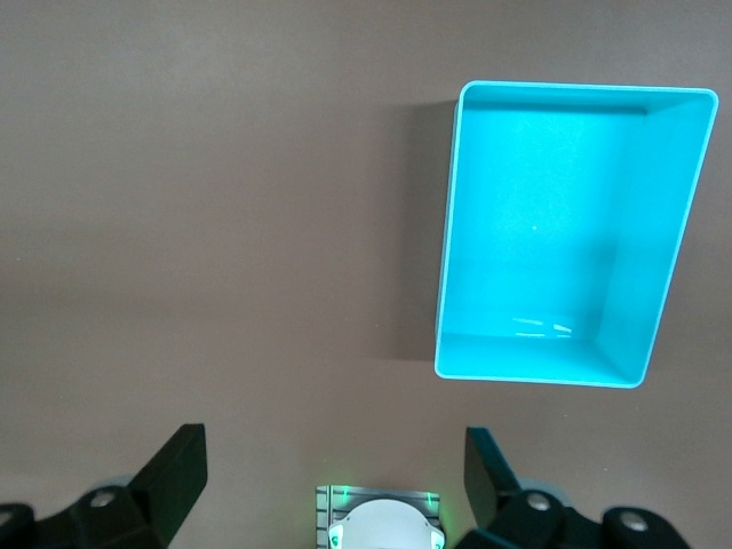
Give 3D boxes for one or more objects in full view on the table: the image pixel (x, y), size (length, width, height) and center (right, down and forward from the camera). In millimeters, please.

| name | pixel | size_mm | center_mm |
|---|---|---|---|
| blue plastic bin | [569, 207] | [319, 224, 105] | [211, -41, 506] |

